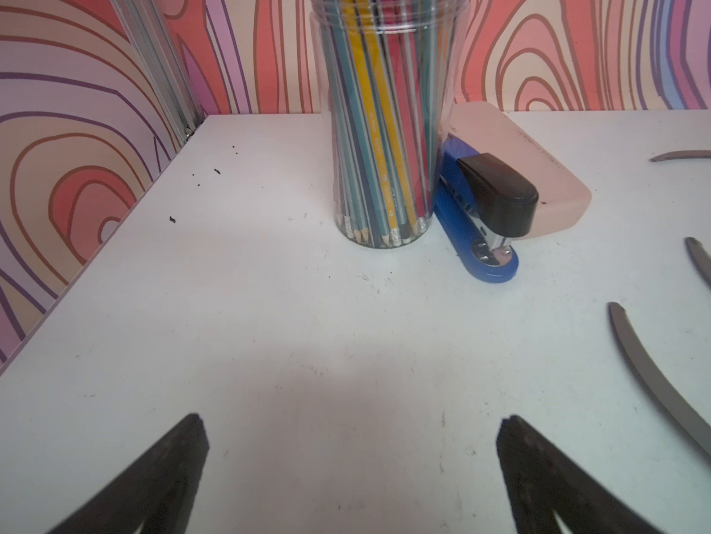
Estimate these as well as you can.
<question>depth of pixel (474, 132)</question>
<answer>27.6 centimetres</answer>
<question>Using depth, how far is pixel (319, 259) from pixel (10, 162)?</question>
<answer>27.2 centimetres</answer>
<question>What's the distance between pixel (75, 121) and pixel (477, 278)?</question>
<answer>40.3 centimetres</answer>
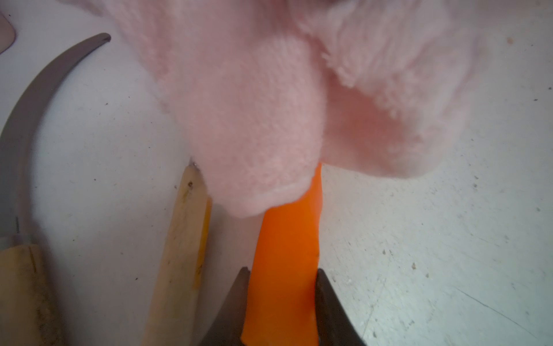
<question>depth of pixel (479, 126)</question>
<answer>15.6 centimetres</answer>
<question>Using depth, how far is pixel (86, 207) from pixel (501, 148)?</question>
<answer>30.9 centimetres</answer>
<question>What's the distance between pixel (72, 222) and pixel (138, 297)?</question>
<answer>6.6 centimetres</answer>
